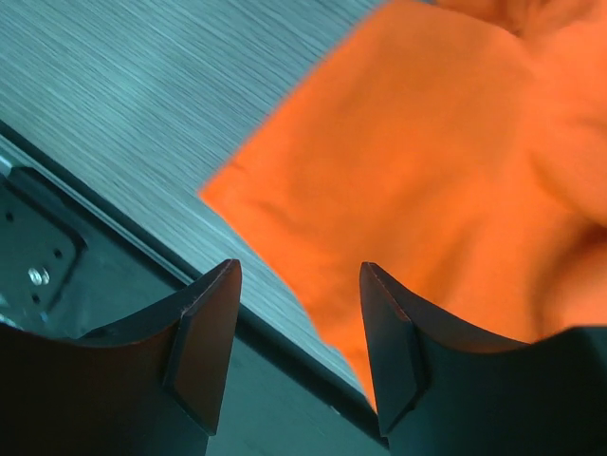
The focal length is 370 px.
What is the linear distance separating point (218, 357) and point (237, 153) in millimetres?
126

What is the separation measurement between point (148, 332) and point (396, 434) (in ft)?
0.21

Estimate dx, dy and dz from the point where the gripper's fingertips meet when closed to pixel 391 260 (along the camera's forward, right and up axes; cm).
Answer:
(5.5, 5.0, 0.0)

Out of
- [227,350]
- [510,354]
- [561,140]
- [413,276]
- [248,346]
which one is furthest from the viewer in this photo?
[248,346]

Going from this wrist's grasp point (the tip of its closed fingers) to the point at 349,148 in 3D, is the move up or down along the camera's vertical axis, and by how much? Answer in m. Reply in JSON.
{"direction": "up", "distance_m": 0.060}

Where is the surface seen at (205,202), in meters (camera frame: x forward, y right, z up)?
(0.220, -0.059, 0.015)

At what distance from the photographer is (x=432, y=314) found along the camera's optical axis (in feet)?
0.30

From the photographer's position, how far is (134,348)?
0.195ft

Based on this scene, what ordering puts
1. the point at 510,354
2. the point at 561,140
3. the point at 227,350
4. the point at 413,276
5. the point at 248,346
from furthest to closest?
1. the point at 248,346
2. the point at 413,276
3. the point at 561,140
4. the point at 227,350
5. the point at 510,354

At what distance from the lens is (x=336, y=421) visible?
232 mm

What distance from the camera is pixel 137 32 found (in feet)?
0.68

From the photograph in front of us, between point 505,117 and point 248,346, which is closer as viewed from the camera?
point 505,117

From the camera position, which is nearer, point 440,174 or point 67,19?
point 440,174

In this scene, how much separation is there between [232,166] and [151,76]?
69 millimetres

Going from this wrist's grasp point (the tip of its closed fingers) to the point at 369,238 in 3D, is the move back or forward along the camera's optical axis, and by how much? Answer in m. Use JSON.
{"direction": "forward", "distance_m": 0.055}

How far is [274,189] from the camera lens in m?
0.21

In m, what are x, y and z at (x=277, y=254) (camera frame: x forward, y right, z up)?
(0.217, -0.016, -0.015)

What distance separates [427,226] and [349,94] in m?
0.08

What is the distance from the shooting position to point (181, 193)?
22.2 centimetres

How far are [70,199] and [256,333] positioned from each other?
0.483ft

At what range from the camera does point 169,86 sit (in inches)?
8.24

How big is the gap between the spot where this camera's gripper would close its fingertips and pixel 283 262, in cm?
6.9

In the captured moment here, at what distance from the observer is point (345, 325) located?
0.22 metres

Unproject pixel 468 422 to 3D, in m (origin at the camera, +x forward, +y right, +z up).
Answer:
(0.058, 0.026, -0.031)

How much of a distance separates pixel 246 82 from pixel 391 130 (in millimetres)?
82

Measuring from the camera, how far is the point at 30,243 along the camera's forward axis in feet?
0.78
